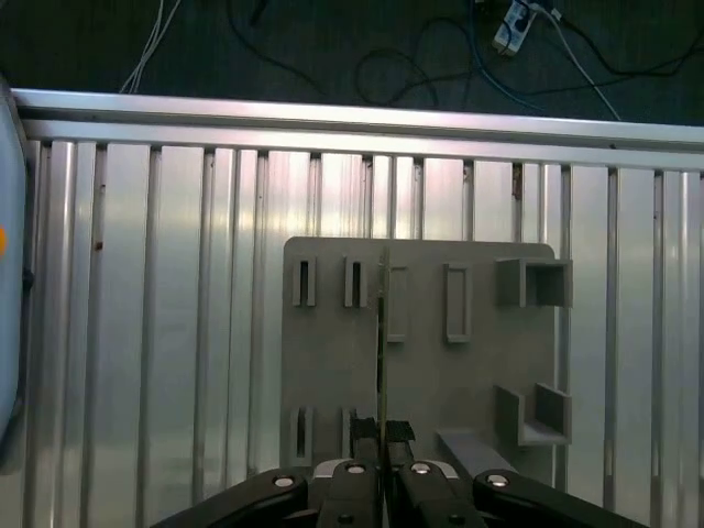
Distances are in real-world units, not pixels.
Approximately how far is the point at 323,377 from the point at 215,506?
0.23 meters

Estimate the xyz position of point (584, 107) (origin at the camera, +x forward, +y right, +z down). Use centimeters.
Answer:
(122.7, 66.6, -46.4)

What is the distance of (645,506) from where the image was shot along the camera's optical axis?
0.34 meters

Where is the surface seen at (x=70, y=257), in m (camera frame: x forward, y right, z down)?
(0.319, -0.206, -0.009)

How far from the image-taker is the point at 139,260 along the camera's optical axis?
321mm

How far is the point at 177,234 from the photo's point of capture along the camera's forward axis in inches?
12.74

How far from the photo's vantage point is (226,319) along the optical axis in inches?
12.77

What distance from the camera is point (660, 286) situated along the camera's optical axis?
1.148 feet

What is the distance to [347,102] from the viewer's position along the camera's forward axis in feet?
3.82

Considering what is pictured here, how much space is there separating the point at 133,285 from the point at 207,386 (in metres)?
0.09

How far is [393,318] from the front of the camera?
316 mm

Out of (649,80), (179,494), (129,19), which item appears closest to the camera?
(179,494)

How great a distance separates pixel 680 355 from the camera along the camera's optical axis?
34.6 centimetres

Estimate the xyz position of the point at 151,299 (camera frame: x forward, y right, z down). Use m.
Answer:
(0.322, -0.148, 0.022)

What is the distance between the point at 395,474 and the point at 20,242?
299 millimetres

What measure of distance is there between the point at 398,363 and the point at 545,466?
0.454 feet

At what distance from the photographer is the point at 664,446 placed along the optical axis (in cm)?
34.2

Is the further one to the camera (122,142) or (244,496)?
(122,142)

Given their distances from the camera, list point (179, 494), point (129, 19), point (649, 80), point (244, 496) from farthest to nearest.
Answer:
point (649, 80)
point (129, 19)
point (179, 494)
point (244, 496)

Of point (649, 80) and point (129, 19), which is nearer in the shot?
point (129, 19)

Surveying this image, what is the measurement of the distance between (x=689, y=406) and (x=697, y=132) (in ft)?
0.73

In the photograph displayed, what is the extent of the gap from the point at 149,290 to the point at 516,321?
27.7 centimetres

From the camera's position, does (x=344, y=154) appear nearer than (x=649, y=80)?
Yes
